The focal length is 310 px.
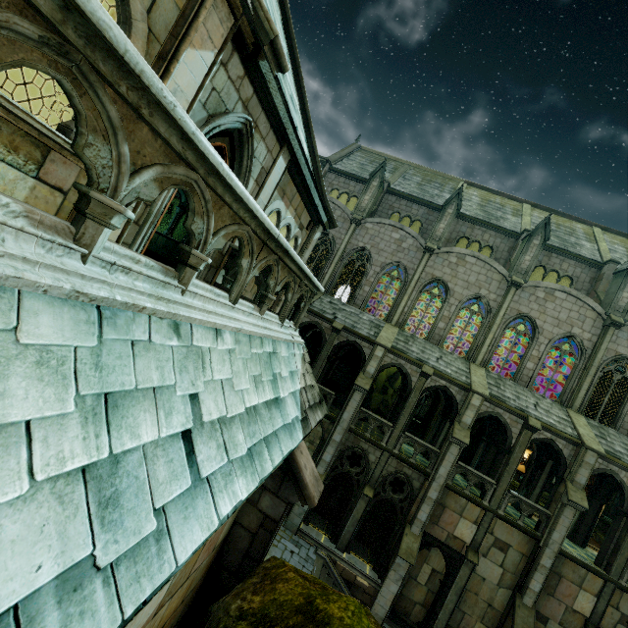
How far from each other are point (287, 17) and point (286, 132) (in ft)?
19.2

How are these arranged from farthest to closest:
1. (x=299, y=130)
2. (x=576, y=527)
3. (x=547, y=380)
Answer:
1. (x=547, y=380)
2. (x=576, y=527)
3. (x=299, y=130)

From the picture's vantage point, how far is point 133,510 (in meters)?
1.83

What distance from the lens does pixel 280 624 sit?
3.60 m

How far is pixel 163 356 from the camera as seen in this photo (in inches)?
94.7

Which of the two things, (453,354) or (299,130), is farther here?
(453,354)

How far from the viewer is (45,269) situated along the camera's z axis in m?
1.64

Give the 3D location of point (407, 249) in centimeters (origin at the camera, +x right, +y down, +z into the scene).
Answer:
(694, -476, 2327)

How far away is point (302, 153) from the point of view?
7828mm

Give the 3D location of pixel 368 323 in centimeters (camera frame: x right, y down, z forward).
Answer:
(375, 64, 2164)

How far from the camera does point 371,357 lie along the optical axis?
1944 centimetres

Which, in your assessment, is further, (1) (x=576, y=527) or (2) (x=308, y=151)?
(1) (x=576, y=527)

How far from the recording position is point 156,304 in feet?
7.88

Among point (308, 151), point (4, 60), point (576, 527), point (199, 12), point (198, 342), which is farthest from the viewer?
point (576, 527)

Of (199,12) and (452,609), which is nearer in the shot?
(199,12)

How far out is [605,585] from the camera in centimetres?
1568

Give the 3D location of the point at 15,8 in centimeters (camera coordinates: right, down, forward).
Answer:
(-119, -122, 125)

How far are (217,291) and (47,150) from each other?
245 centimetres

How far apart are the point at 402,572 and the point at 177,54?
2223 cm

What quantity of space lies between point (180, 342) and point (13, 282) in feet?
4.09

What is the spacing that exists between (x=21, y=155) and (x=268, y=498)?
5.44 meters

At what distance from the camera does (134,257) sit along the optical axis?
2.30 m

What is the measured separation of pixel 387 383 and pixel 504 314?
1669 centimetres
